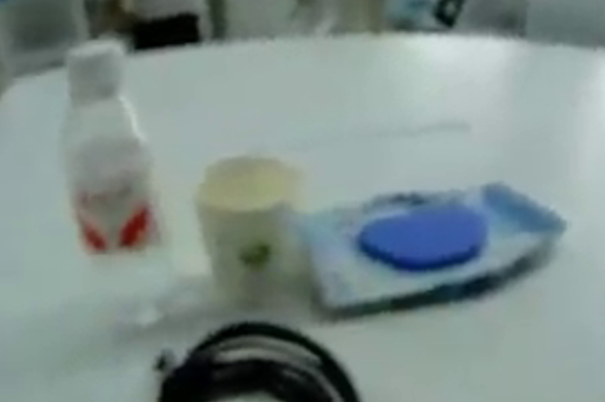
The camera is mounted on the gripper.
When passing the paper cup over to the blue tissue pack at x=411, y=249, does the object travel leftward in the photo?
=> no
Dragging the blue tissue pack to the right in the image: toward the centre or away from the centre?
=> away from the centre
